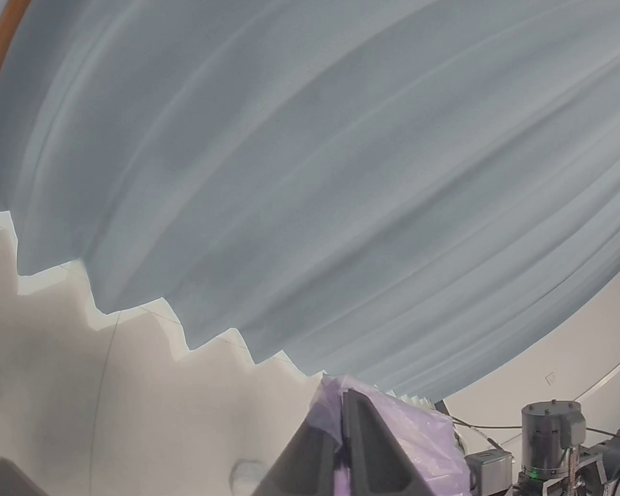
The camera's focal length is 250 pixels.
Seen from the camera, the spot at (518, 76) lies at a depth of 26.9 cm.
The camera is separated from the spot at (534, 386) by 123.4 cm.
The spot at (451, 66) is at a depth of 30.9 cm.
